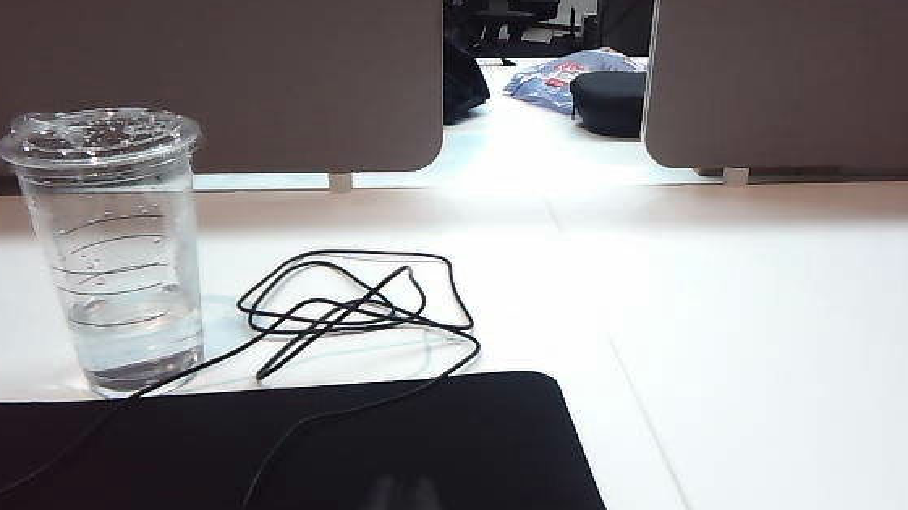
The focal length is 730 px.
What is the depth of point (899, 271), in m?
0.58
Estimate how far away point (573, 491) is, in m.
0.34
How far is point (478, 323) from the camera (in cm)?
50.0
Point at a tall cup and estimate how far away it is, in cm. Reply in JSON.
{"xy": [102, 172], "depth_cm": 35.6}
